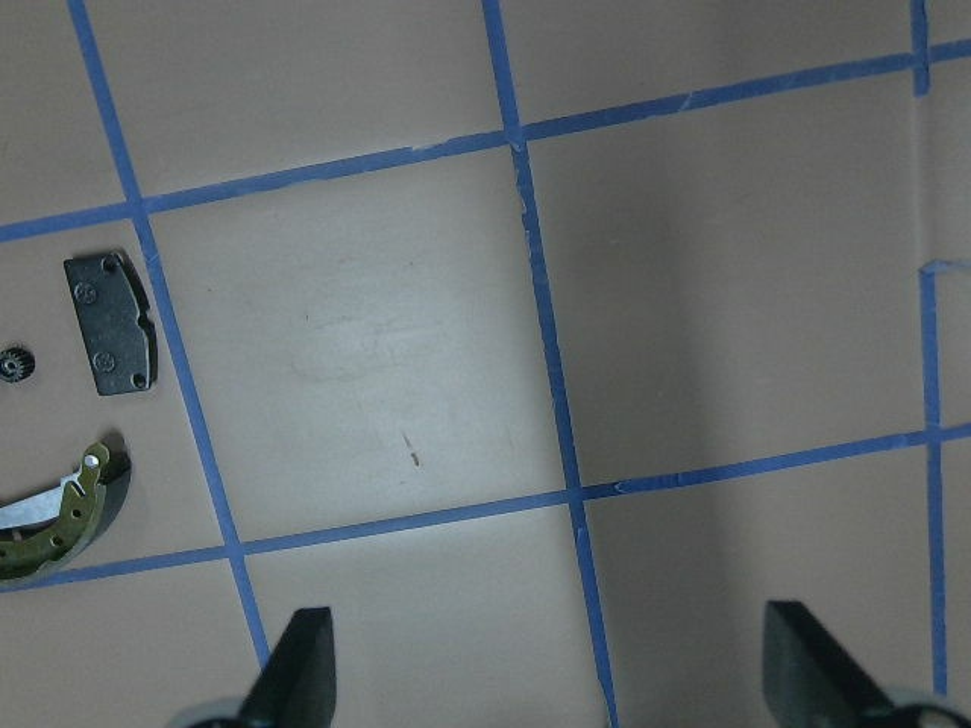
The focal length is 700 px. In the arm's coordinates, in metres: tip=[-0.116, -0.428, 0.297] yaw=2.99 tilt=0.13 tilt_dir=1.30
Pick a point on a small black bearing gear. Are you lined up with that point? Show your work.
Small black bearing gear: at (15, 360)
Where the gripper would land: (515, 346)
Error right in the picture ≈ -0.326 m
Error up in the picture ≈ -0.005 m
Picture right, in the arm's axes = (cos(yaw), sin(yaw)) = (cos(2.99), sin(2.99)) = (-0.989, 0.151)
Picture up, in the arm's axes = (-sin(yaw), cos(yaw)) = (-0.151, -0.989)
Move = error right · picture right + error up · picture up = -0.326 · (-0.989, 0.151) + (-0.005) · (-0.151, -0.989) = (0.323, -0.044) m
Goal = tip + move = (-0.116, -0.428) + (0.323, -0.044) = (0.207, -0.472) m
Length of the move = √(0.323² + (-0.044)²) = 0.326 m
Lined up (within 0.02 m)? 0.326 ≥ 0.02, so no
